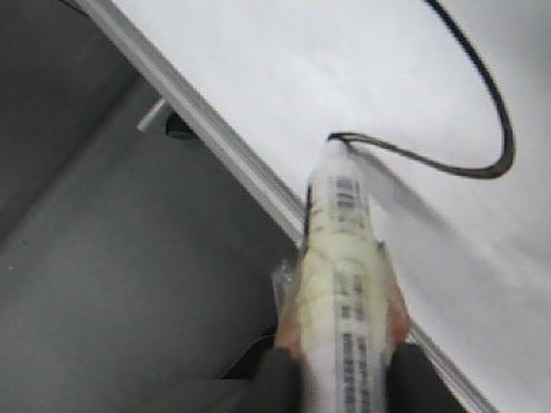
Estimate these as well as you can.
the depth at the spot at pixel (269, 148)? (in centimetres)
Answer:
Depth: 23.2 centimetres.
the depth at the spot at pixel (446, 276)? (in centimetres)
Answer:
Depth: 18.0 centimetres.
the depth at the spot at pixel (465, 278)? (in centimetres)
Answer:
Depth: 17.3 centimetres.
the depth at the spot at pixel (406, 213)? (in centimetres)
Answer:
Depth: 17.9 centimetres.
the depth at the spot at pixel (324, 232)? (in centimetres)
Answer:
Depth: 13.9 centimetres.
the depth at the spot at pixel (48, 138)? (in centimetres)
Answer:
Depth: 130.9 centimetres.
